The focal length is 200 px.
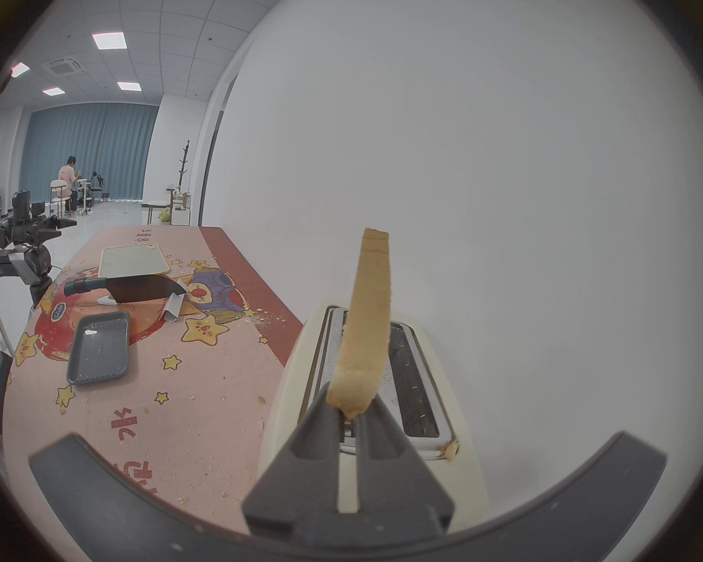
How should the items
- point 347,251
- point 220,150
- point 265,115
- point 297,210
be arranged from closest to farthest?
1. point 347,251
2. point 297,210
3. point 265,115
4. point 220,150

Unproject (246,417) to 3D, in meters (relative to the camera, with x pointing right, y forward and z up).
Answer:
(-0.132, 0.200, -0.172)

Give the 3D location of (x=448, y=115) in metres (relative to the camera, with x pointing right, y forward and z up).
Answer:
(0.121, 0.187, 0.206)

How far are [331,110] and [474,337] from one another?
461 millimetres

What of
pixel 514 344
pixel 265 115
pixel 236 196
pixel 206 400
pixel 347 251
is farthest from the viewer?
pixel 236 196

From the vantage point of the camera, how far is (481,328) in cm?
18.9

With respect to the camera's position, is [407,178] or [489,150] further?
[407,178]

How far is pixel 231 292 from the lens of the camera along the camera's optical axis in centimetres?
43.7

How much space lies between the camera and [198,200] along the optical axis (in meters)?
2.290

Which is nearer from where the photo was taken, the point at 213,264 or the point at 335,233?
the point at 335,233

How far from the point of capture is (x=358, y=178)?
291mm

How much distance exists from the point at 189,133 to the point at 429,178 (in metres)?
5.215

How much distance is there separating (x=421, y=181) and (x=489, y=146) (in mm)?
91

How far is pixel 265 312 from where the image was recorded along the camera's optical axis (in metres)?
0.414

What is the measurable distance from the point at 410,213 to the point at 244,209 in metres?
0.642

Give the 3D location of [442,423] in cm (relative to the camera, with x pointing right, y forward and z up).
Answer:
(6.0, 10.7, -9.4)

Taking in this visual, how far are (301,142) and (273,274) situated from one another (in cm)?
33.2

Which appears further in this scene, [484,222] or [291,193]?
[291,193]

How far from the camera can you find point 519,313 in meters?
0.162

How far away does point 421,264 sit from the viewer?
23.3 centimetres

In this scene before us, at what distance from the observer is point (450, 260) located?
0.210 meters

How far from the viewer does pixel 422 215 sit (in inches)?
8.95

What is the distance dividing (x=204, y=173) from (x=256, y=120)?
256.3cm
